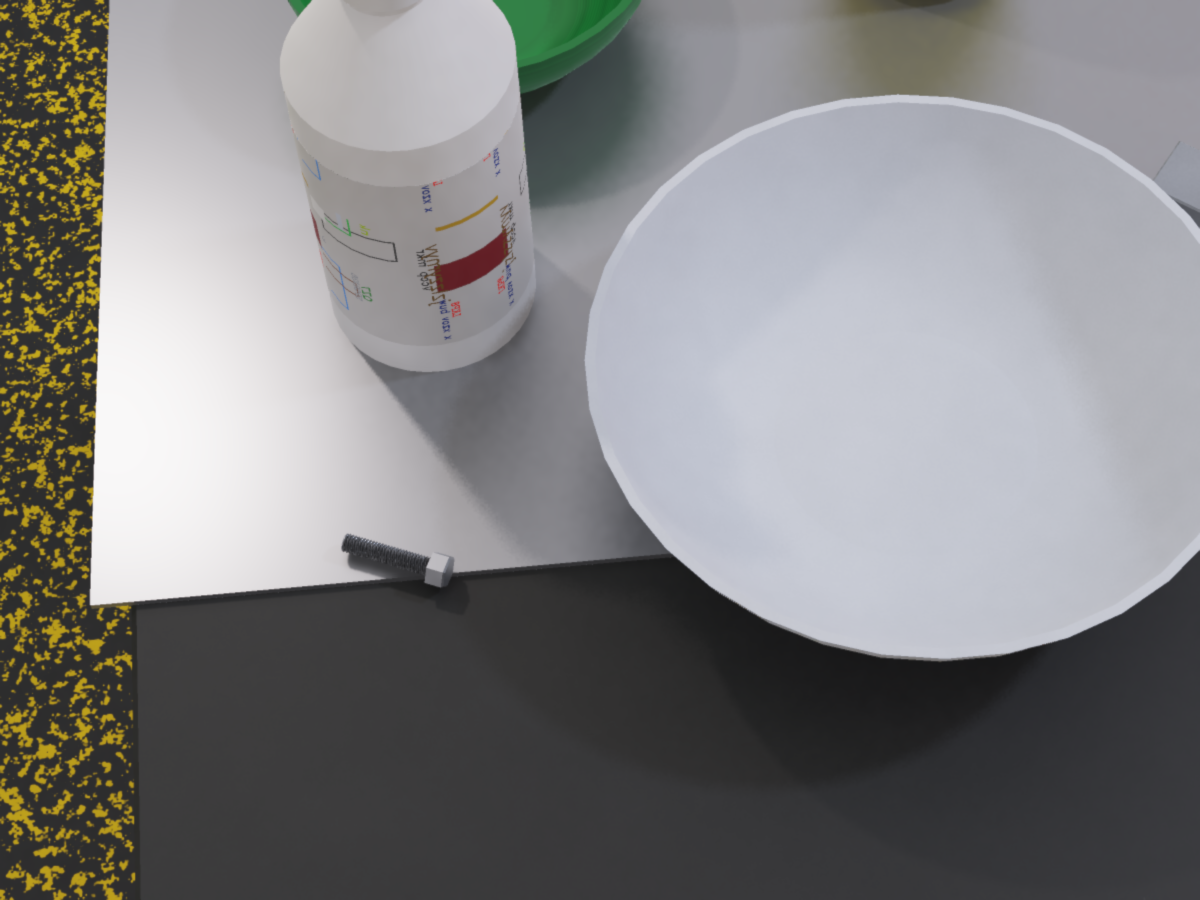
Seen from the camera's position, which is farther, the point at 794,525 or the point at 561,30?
the point at 561,30

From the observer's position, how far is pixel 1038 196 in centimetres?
71.6

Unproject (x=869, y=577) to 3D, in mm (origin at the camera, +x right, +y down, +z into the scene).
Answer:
(80, 38, 679)

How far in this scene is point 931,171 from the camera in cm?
72.3

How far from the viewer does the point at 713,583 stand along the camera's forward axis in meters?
0.627

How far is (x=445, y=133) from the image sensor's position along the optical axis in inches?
24.87

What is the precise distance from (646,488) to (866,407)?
89mm

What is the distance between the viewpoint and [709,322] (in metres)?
0.713

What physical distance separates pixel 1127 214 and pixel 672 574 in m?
0.178

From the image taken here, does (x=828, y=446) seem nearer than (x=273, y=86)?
Yes

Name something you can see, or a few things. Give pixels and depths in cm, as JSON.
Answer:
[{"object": "bolt", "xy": [402, 559], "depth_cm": 68.4}]

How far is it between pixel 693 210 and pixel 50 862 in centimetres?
108.5

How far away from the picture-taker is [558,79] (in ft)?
2.505

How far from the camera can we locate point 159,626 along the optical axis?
686 mm

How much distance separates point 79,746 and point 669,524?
1.120 meters

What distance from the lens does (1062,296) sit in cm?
71.6

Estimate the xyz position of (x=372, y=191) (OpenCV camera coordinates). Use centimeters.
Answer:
(-6.4, -7.3, 64.8)

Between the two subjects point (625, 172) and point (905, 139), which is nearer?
point (905, 139)
